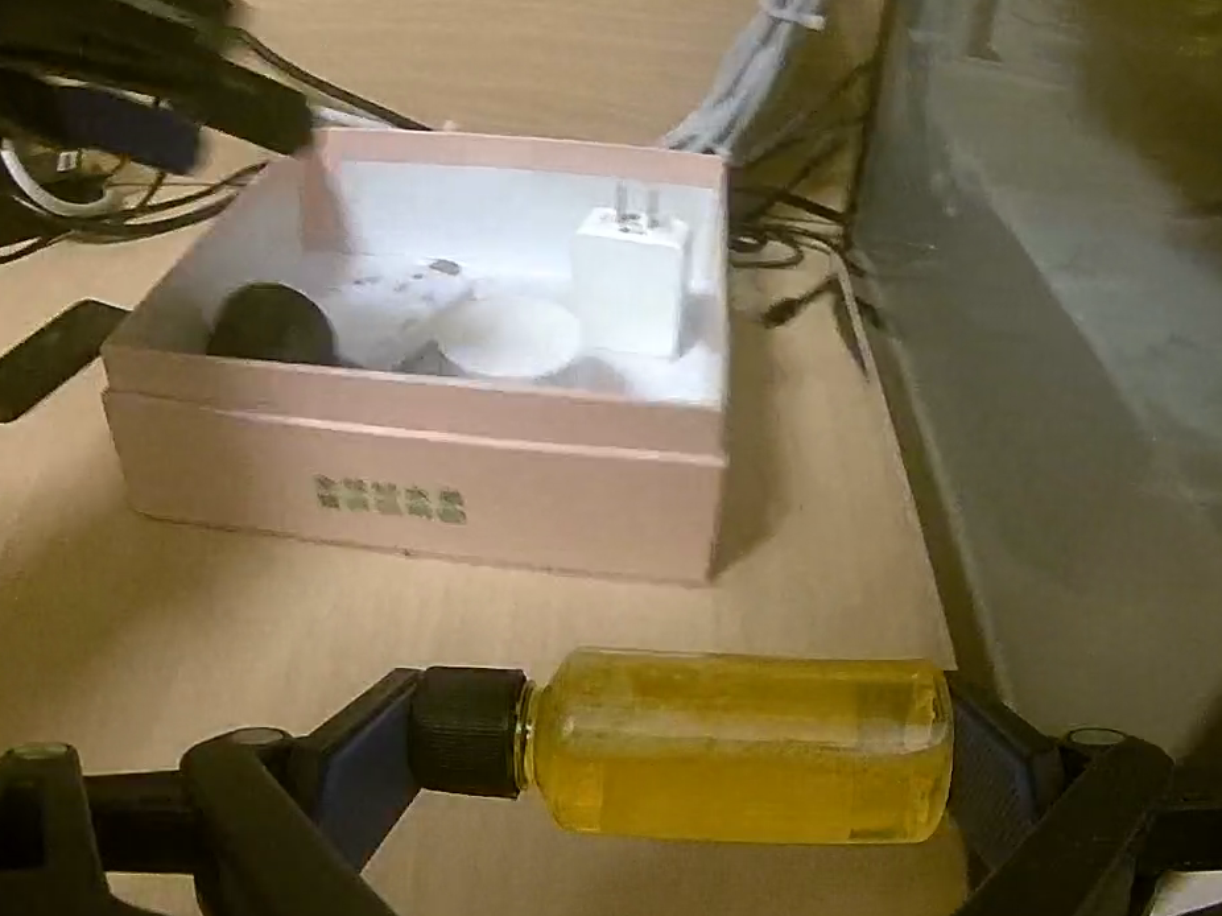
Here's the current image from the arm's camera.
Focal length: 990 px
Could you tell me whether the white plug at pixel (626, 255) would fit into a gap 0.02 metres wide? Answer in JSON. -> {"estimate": false}
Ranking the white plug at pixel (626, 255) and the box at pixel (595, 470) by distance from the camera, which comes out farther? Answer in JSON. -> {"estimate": "white plug"}
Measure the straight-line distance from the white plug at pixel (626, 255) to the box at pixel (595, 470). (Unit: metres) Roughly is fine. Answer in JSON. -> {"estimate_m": 0.13}
